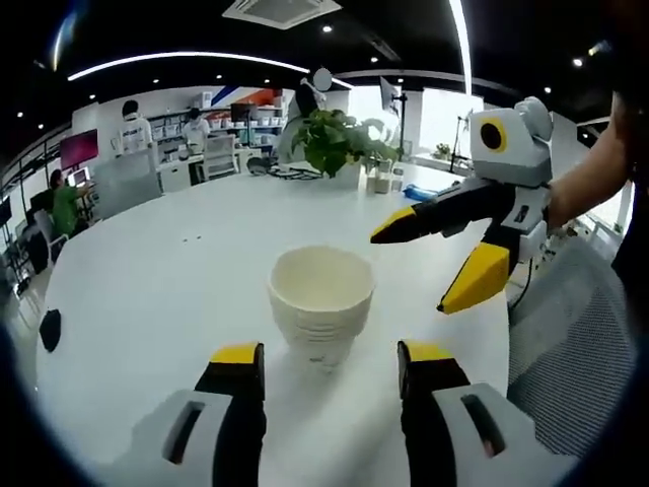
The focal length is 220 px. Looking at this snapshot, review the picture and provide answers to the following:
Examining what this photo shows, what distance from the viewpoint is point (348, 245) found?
0.419 m

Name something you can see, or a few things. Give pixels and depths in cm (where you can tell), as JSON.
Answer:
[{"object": "mesh chair", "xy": [568, 345]}, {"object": "potted plant", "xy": [330, 142], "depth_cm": 67.5}, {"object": "white table", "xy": [183, 274], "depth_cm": 30.4}]

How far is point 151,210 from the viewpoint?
0.590m

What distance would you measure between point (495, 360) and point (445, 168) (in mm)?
3480

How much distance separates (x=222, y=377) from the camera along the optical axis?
0.063 metres

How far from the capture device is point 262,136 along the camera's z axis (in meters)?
4.881

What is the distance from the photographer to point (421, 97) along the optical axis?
4295 mm

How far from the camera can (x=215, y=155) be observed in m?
2.450

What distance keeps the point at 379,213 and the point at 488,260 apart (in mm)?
504

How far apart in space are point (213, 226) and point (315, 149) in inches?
18.38

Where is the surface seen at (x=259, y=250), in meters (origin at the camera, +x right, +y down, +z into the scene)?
(-0.132, 0.013, 0.387)

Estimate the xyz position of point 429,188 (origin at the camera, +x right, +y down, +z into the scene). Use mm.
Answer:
(487, -267, 945)

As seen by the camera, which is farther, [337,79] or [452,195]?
[337,79]

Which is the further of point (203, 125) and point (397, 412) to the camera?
point (203, 125)

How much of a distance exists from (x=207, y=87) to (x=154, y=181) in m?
4.867

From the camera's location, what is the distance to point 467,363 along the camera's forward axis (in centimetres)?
18.3

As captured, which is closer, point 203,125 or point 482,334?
point 482,334

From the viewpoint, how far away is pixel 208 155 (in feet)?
7.782
